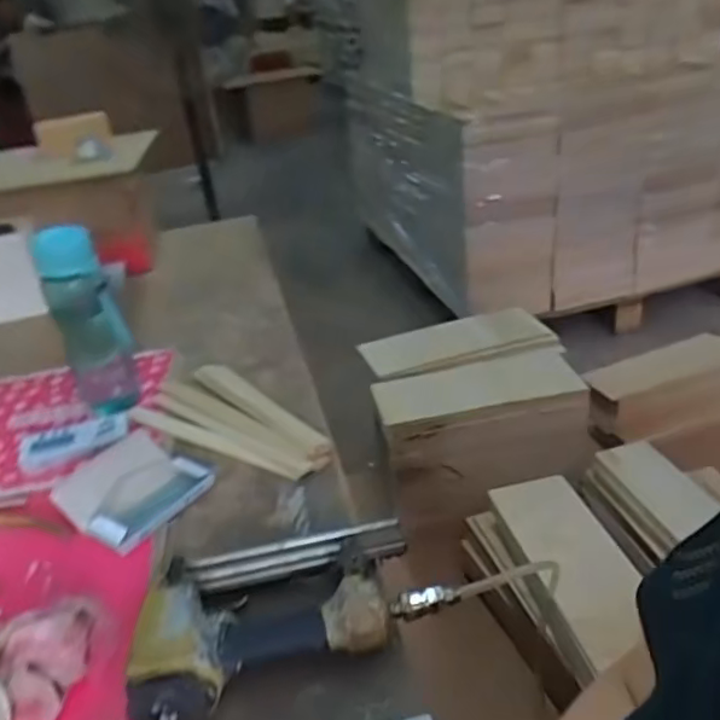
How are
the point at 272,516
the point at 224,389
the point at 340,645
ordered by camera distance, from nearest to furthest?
the point at 340,645, the point at 272,516, the point at 224,389

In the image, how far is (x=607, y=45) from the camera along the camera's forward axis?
2244mm

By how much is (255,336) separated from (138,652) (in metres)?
0.59

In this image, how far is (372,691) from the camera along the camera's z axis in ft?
1.68

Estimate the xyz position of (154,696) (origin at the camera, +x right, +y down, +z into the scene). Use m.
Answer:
(-0.143, 0.233, 0.470)

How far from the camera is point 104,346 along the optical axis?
86.3 cm

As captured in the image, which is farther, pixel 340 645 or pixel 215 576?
pixel 215 576

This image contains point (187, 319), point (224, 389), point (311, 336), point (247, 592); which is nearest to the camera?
point (247, 592)

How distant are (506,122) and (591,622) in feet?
4.85

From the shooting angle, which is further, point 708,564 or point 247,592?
point 247,592

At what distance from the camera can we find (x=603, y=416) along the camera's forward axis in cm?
106.5

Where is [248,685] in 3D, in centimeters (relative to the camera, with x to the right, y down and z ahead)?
(-8.6, 25.1, 52.4)

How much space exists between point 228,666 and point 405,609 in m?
0.14

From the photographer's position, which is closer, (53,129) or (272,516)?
(272,516)

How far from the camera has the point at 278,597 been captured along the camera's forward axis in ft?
1.88

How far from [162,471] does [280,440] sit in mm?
134

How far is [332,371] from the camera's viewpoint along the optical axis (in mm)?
2149

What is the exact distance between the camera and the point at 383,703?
19.61 inches

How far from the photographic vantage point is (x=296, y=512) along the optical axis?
0.68 m

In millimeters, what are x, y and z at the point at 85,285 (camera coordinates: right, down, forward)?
(-324, -88, 800)

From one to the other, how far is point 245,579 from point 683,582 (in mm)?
393

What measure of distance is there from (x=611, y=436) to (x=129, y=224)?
0.93 m

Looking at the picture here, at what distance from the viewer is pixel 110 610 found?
61.2cm
